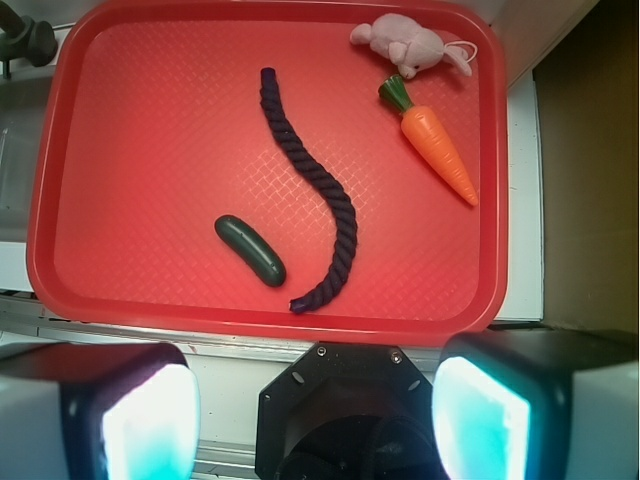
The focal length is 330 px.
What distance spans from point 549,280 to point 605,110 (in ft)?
0.475

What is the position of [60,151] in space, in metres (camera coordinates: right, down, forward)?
(-0.231, -0.088, 0.296)

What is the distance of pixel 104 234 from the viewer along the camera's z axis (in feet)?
0.965

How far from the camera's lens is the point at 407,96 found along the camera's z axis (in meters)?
0.280

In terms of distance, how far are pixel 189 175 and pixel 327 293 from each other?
6.40 inches

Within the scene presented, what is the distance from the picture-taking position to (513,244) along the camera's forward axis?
289 millimetres

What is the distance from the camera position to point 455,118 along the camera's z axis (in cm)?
29.5

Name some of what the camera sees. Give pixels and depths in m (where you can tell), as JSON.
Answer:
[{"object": "red tray", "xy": [151, 309], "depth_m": 0.281}, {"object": "navy rope", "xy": [309, 176]}, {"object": "plastic pickle", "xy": [251, 251], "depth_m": 0.272}, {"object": "toy carrot", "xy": [436, 151], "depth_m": 0.273}]

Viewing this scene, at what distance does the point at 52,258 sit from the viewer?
292 millimetres

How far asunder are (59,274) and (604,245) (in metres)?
0.451

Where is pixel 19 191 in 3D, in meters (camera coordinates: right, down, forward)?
(-0.281, -0.053, 0.303)

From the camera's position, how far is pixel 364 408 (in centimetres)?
21.3

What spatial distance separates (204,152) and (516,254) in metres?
0.297

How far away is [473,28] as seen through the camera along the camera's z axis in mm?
285

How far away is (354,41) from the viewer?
296 mm
